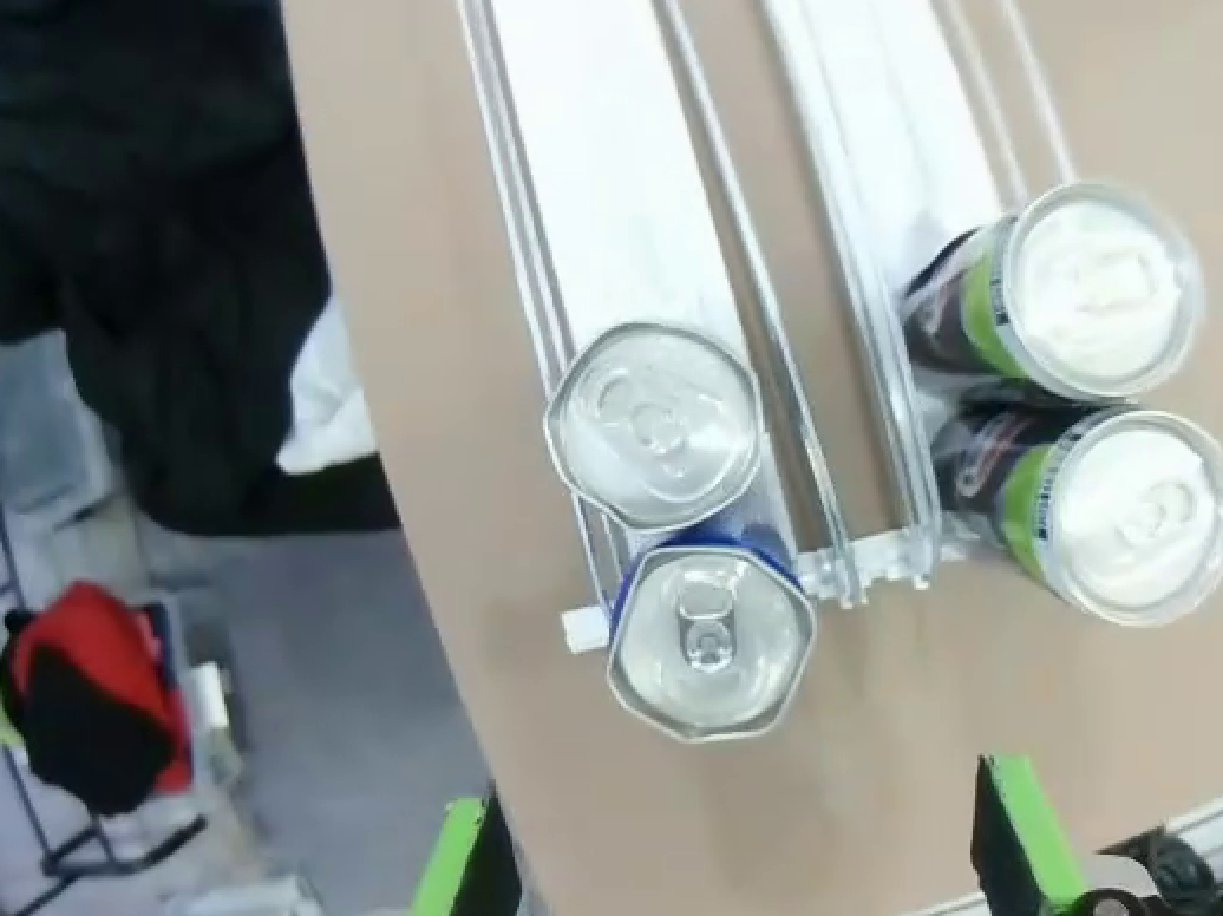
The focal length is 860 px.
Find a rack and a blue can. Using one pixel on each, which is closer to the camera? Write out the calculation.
Rack: at (605, 173), depth: about 32.6 cm
Blue can: at (716, 622), depth: about 20.6 cm
Depths: 20.6 < 32.6
Closer: blue can
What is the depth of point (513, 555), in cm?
35.1
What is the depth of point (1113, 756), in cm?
35.5
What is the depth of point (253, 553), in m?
1.29
